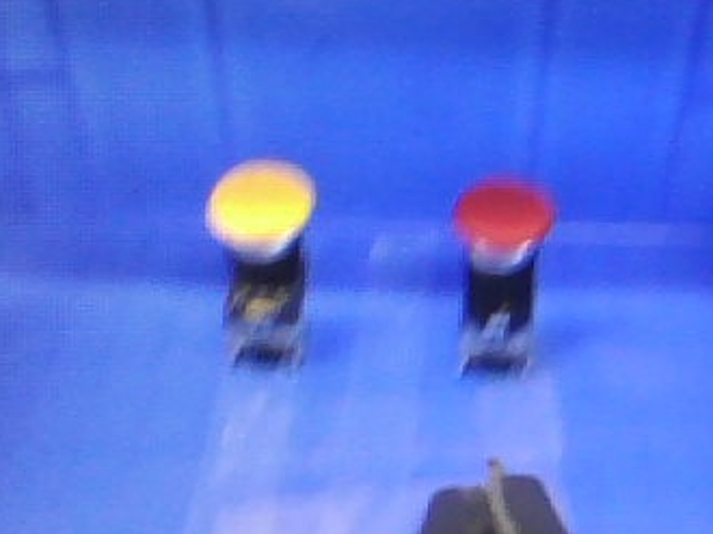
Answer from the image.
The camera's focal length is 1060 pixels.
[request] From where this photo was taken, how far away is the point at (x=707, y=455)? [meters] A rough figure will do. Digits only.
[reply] 0.41
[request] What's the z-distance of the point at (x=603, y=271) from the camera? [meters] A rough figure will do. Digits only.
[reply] 0.49
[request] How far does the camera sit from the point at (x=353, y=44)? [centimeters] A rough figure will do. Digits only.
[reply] 45
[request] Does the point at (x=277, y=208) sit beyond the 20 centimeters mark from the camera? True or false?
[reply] true
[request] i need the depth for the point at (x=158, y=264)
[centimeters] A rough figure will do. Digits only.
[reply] 49
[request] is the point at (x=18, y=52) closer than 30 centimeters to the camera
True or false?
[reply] false
